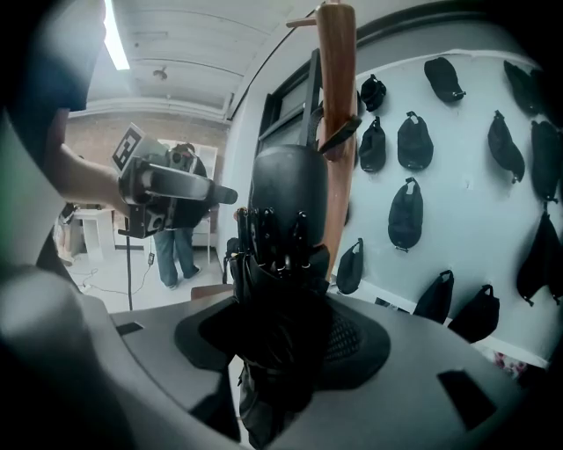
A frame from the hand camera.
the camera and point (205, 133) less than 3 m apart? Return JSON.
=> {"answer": true}
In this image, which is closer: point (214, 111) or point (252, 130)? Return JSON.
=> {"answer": "point (252, 130)"}
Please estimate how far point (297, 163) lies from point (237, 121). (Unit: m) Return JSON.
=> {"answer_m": 2.26}
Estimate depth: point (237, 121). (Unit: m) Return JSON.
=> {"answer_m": 1.63}
